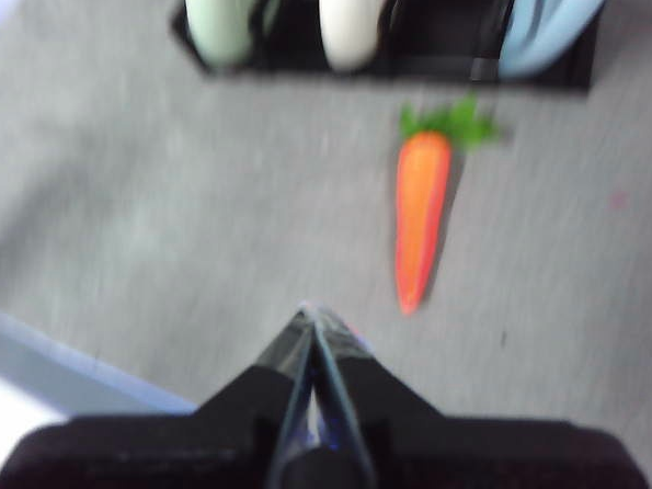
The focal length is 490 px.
the carrot at pixel (423, 209) horizontal offset from tool tip: right by 85 millimetres
the carrot at pixel (423, 209) depth along approach from the fingertips: 243 millimetres
